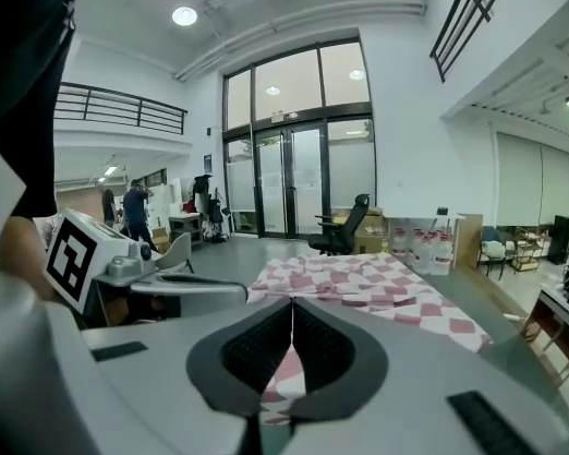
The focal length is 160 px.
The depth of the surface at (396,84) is 1.914 meters.
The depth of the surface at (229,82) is 3.459 meters.
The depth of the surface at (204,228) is 3.834 meters.
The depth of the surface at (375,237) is 2.077 meters.
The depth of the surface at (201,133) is 3.761 meters.
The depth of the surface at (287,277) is 0.733 meters.
